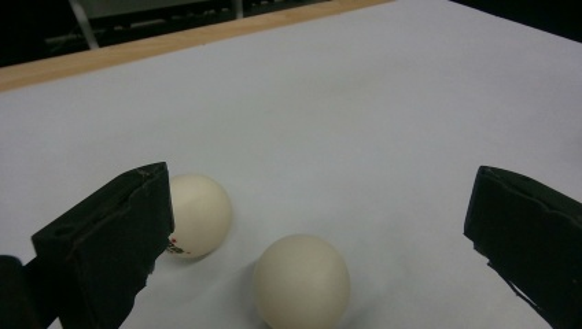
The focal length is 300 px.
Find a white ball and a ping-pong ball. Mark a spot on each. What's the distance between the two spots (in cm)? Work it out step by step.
White ball: pixel (299, 276), depth ~ 10.8 cm
Ping-pong ball: pixel (201, 202), depth ~ 13.3 cm
Difference across the image ~ 4.9 cm
Depth difference = 13.3 - 10.8 = 2.5 cm
Total distance = sqrt(difference across the image**2 + depth difference**2) = sqrt(4.9**2 + 2.5**2) = 5.5 cm
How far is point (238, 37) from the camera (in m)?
0.341
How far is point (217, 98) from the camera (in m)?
0.252
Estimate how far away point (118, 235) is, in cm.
6.1
